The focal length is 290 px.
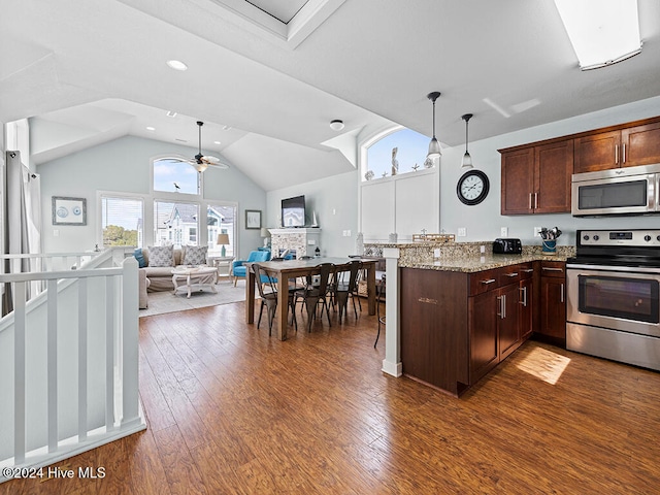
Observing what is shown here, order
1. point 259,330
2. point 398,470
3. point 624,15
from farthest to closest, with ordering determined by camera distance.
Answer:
1. point 259,330
2. point 624,15
3. point 398,470

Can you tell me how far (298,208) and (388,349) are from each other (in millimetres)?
5689

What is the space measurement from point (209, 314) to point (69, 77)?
308cm

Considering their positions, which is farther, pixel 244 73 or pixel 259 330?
pixel 259 330

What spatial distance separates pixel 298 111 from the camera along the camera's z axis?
12.5 ft

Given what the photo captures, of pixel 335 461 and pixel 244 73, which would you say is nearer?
pixel 335 461

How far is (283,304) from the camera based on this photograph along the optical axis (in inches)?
128

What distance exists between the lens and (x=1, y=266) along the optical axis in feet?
10.0

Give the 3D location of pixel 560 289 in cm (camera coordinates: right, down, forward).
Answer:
(234, 42, 297)

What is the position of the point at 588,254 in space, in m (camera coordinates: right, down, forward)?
(2.67, 0.07, 3.03)

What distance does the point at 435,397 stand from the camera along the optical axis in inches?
81.3

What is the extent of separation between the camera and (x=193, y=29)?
6.30ft

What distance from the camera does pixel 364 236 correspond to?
6.04 m

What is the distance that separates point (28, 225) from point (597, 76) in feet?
20.1

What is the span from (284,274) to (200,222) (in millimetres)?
5850

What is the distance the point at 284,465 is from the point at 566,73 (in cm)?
343

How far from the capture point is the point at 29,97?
2945mm

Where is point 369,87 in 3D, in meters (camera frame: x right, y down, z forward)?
(0.35, -1.43, 2.61)

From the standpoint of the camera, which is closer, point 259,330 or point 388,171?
point 259,330

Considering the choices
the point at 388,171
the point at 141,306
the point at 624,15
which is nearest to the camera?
the point at 624,15

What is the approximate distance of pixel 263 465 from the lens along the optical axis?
1.43 m

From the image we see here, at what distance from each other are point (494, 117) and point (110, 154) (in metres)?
7.72

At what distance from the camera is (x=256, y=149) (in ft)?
24.0
